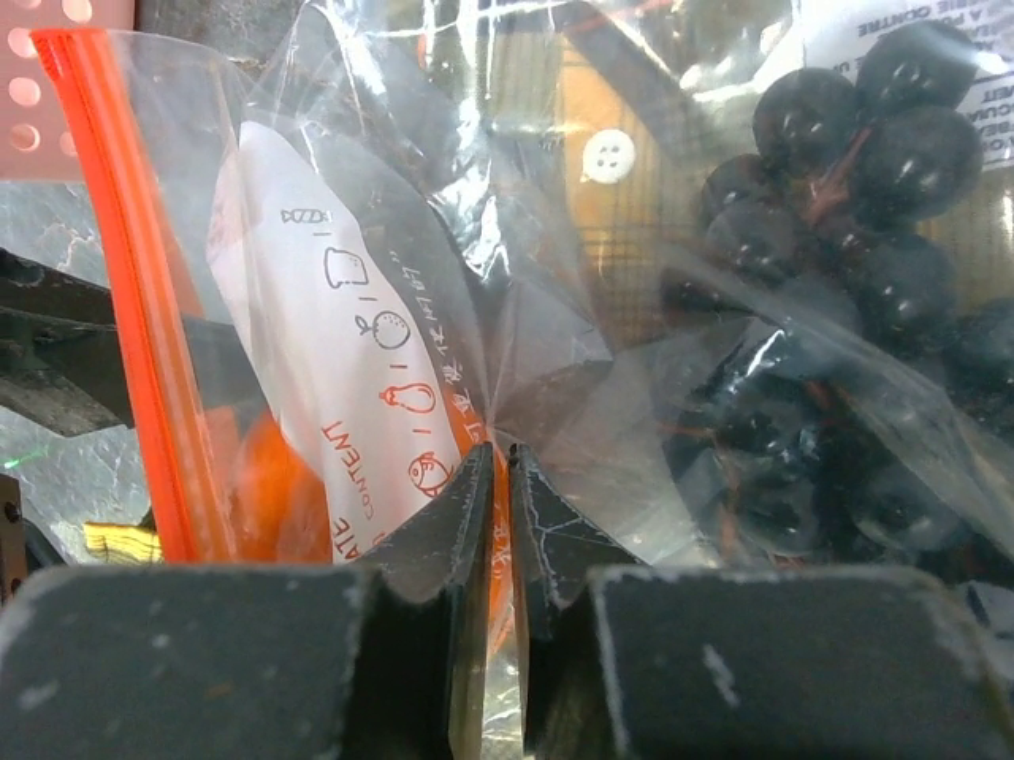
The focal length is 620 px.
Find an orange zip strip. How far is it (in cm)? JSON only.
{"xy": [80, 59], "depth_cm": 13.0}
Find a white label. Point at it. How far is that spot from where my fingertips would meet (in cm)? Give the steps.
Where the fingertips would meet: pixel (499, 451), depth ≈ 14.9 cm
White label: pixel (333, 339), depth ≈ 13.2 cm
Ahead = object depth − fingertip depth = 13.2 − 14.9 = -1.7 cm
Right of the fingertips ≈ -3.5 cm
Down from the fingertips ≈ -2.6 cm
Distance = √(ahead² + right² + down²) = √((-1.7)² + (-3.5)² + (-2.6)²) = 4.7 cm
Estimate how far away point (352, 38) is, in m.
0.177
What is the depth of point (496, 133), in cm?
16.0
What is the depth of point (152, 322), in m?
0.115
